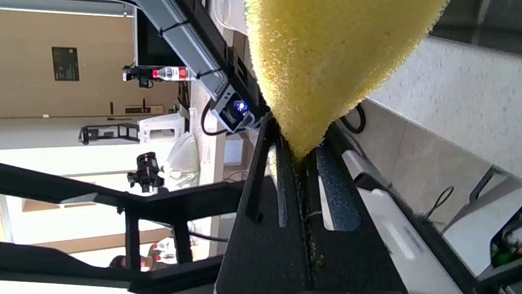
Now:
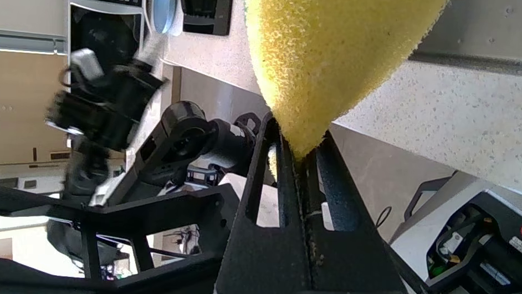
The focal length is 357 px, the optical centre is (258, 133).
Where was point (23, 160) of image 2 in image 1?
[102, 113]
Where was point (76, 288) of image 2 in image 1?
[114, 278]
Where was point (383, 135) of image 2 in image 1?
[442, 130]
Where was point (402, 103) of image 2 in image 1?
[467, 97]
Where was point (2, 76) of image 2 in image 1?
[82, 36]
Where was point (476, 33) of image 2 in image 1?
out of view
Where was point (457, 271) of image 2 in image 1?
out of view
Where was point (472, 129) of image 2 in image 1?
out of view
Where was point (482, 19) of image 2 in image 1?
out of view
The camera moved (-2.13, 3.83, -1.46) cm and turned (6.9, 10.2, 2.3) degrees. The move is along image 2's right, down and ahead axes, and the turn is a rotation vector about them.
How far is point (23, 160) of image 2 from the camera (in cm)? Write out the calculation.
Match in image 1: (102, 113)
Lens distortion: small
Corrected for the turn = (102, 113) rotated by (-6.9, -10.2, -2.3) degrees = (19, 165)
Shift in y = 165 - 160 = 5 px, too small to triangulate
Depth ≈ 344.9 cm
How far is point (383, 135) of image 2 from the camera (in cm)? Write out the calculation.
Match in image 1: (442, 130)
Lens distortion: small
Corrected for the turn = (442, 130) rotated by (-6.9, -10.2, -2.3) degrees = (369, 166)
Shift in y = 166 - 135 = 31 px
Pixels from centre = 166 - 133 = 33 px
Depth = (focal length × move down - pixels from centre × move ahead) / shift = (357 × 3.83 - 33 × (-1.46)) / 31 = (1367.31 - (-48.18)) / 31 = 1415.49 / 31 = 45.7 cm
